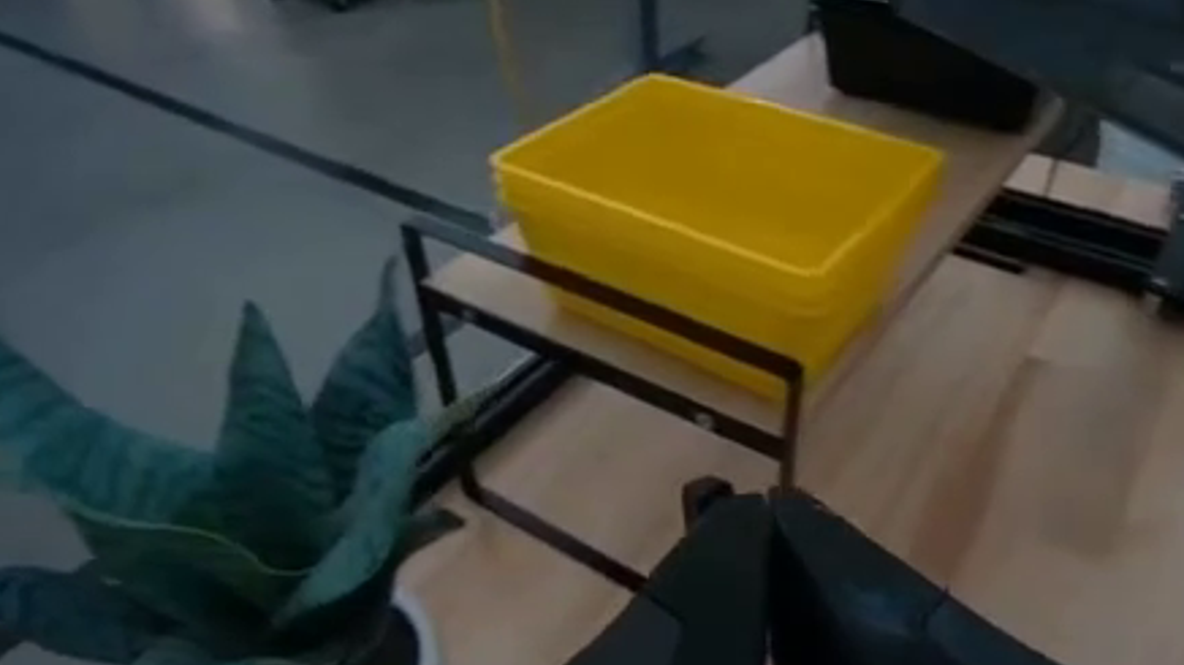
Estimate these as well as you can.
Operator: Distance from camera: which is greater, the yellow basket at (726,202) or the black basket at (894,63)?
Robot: The farther one is the black basket.
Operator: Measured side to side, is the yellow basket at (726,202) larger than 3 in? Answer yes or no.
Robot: yes
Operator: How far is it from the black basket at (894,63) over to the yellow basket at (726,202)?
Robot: Roughly 20.9 cm in a straight line.
